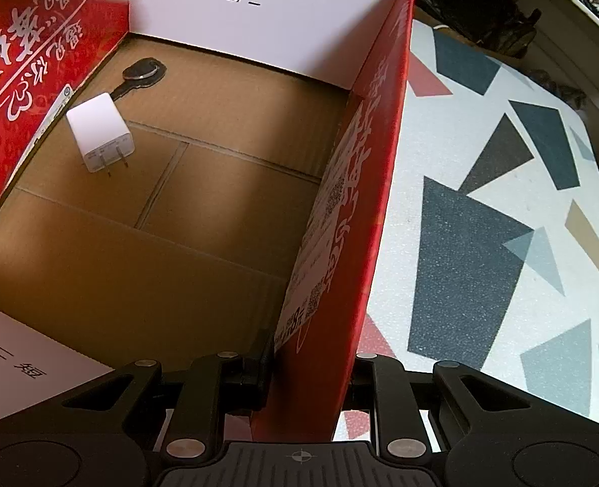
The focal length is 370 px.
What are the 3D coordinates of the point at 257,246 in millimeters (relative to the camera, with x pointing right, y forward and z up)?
(-25, 220, -2)

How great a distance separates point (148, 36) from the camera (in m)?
0.273

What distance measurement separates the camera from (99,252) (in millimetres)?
198

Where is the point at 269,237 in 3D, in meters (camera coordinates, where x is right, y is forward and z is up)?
(-0.018, 0.223, 0.003)

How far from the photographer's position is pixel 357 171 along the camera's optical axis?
12.5 centimetres

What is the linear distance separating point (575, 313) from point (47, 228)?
411mm

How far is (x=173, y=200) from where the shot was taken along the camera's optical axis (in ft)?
0.725

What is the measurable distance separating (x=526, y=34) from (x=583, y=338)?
2.598 ft

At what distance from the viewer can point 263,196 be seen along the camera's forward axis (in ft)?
0.768

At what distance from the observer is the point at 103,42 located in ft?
0.777

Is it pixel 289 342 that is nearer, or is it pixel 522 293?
pixel 289 342

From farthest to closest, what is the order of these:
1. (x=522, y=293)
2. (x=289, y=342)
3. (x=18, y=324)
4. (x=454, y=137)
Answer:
1. (x=454, y=137)
2. (x=522, y=293)
3. (x=18, y=324)
4. (x=289, y=342)

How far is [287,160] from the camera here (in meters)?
0.248

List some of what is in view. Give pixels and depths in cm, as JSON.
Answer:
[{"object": "tabletop", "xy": [490, 211], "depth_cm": 28.2}, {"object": "red box", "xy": [355, 220], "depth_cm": 10.4}, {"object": "white charger", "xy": [100, 137], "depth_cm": 20.5}]

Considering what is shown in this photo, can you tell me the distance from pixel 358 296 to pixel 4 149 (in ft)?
0.742

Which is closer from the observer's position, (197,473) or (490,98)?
(197,473)

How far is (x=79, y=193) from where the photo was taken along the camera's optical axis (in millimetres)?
210

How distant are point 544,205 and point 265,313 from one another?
0.928ft
